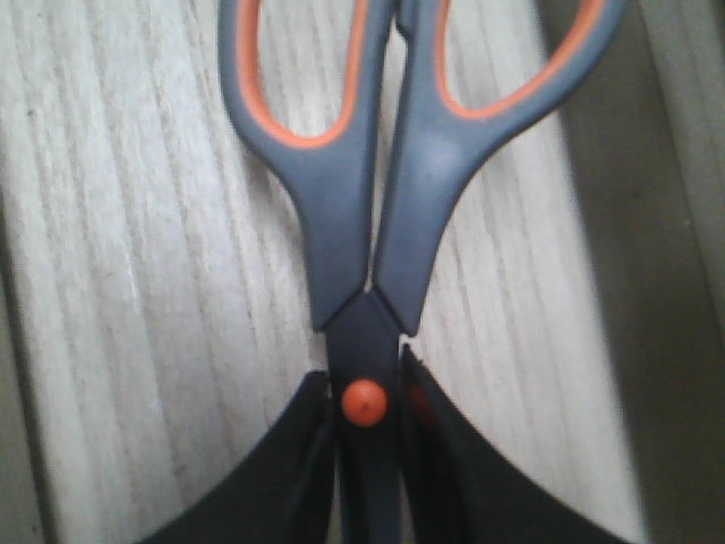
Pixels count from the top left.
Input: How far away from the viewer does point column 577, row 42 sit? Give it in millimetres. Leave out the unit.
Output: 100
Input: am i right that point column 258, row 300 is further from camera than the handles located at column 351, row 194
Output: Yes
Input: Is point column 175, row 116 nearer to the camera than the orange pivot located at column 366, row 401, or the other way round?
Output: orange pivot located at column 366, row 401
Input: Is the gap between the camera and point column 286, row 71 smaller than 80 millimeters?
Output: No
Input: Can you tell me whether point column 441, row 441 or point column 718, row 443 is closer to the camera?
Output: point column 441, row 441
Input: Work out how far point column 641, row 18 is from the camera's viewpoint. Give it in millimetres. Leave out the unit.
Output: 209
